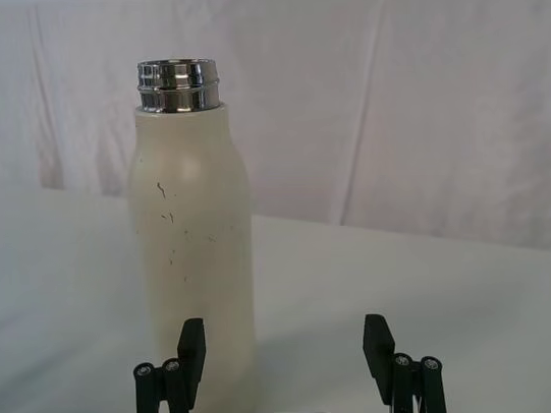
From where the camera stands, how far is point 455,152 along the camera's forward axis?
50.6cm

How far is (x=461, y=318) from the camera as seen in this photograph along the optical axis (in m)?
0.361

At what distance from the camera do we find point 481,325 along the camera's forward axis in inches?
13.92

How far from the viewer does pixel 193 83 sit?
0.595 feet

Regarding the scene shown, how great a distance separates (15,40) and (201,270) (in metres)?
0.668

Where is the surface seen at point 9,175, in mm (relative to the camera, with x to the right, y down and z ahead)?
(-520, -61, 769)

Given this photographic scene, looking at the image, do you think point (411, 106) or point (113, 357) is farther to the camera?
point (411, 106)

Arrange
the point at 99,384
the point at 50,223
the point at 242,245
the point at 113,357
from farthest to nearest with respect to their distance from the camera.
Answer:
the point at 50,223 > the point at 113,357 > the point at 99,384 > the point at 242,245

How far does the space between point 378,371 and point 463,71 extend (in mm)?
424

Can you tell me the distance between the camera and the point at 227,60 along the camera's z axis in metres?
0.550

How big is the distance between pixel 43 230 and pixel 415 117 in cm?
50.6

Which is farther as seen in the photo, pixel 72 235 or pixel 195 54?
pixel 195 54

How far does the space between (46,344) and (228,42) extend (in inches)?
16.47

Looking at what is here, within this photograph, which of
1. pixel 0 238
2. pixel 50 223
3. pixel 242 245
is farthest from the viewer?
pixel 50 223

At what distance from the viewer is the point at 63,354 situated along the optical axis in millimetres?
323

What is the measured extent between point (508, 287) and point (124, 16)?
0.604 m

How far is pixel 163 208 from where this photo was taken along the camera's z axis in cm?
18.9

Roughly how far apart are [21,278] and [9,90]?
433mm

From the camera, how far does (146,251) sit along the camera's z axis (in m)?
0.208

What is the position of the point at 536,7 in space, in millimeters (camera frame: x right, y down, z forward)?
(280, -214, 427)

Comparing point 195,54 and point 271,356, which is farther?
point 195,54

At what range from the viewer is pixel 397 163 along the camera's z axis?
1.741 ft

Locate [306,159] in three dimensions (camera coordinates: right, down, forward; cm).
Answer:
(4.3, -6.7, 56.6)
